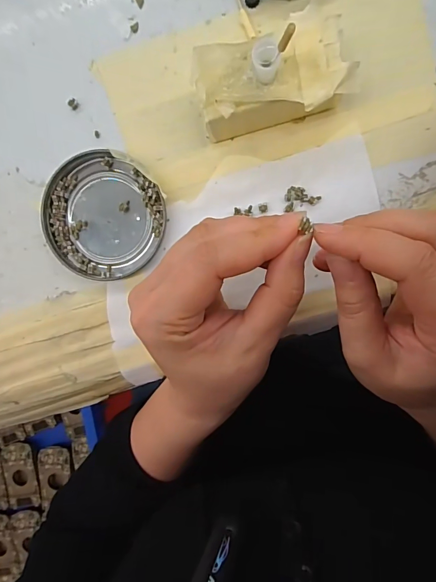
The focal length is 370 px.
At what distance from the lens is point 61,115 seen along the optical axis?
0.259 m

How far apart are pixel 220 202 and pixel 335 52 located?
0.101m

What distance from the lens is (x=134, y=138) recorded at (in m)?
0.252

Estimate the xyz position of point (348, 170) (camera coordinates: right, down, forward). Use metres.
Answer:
(0.082, -0.074, 0.232)

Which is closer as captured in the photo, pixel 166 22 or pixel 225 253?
pixel 225 253

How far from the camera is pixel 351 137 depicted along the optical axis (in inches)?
9.09

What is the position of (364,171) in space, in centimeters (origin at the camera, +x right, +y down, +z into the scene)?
(9.1, -7.4, 23.1)

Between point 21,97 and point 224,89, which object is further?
point 21,97

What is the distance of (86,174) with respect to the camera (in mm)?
257

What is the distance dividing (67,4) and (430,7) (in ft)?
0.733

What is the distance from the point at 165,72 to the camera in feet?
0.812

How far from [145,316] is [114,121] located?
0.154 m

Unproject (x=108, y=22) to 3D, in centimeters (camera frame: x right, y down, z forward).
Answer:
(-6.8, -16.8, 25.2)

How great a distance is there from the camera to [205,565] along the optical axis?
18.1 centimetres

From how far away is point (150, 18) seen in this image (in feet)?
0.818

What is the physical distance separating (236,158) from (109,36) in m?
0.111

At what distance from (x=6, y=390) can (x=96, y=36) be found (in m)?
0.240

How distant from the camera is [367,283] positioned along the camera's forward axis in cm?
16.1

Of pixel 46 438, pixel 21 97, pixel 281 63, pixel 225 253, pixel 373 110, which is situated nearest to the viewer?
pixel 225 253

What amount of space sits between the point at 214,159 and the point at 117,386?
16.9 centimetres

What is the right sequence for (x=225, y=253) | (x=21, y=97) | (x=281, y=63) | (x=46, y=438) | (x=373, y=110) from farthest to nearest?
1. (x=46, y=438)
2. (x=21, y=97)
3. (x=373, y=110)
4. (x=281, y=63)
5. (x=225, y=253)

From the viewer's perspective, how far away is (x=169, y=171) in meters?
0.248

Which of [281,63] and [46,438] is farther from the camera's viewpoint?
[46,438]
